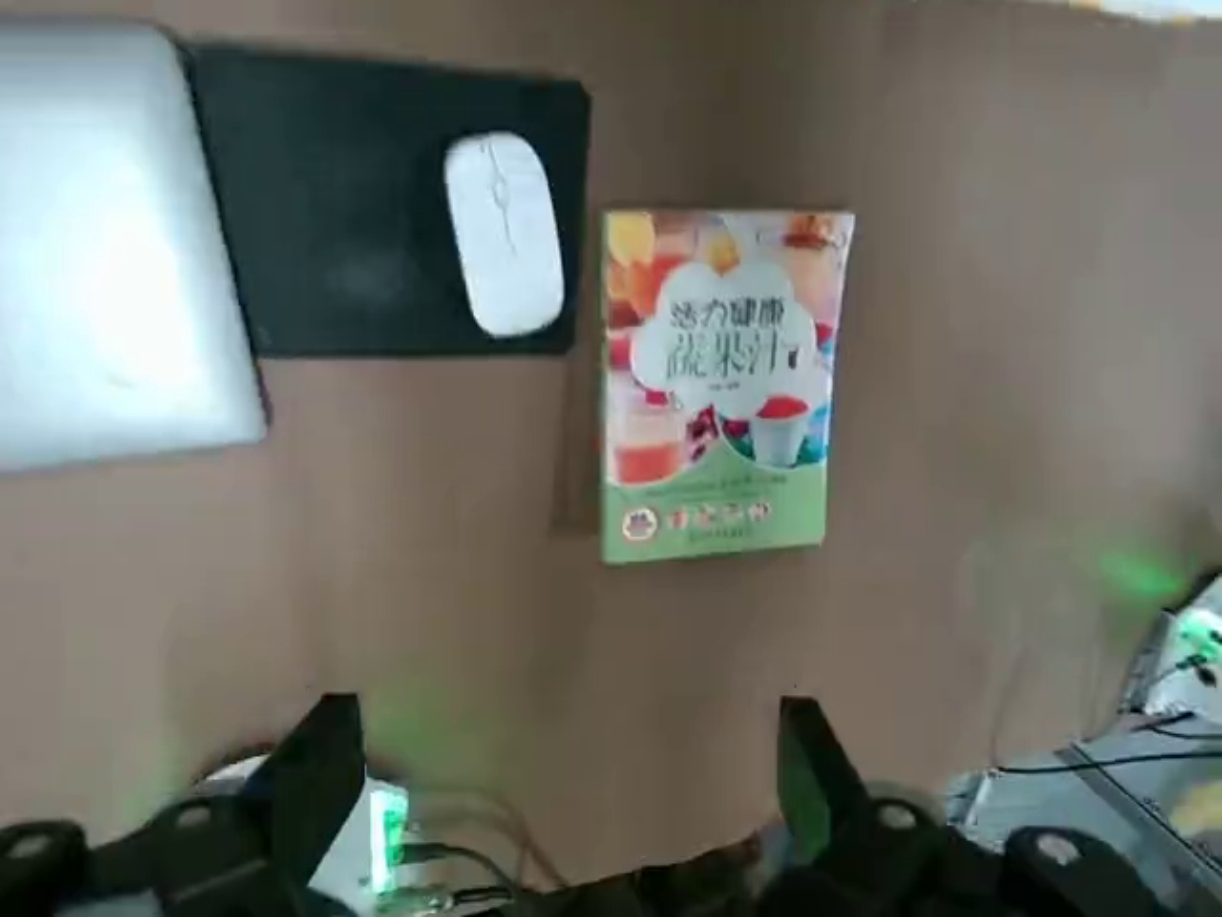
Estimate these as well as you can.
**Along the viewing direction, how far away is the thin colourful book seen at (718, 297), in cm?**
49.4 centimetres

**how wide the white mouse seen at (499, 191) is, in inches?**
2.2 inches

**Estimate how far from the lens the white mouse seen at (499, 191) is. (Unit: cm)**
41.2 centimetres

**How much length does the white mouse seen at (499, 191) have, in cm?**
11.5 centimetres

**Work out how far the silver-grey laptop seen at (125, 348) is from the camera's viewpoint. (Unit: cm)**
40.0 centimetres

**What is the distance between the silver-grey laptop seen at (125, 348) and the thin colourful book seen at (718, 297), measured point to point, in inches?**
13.9 inches

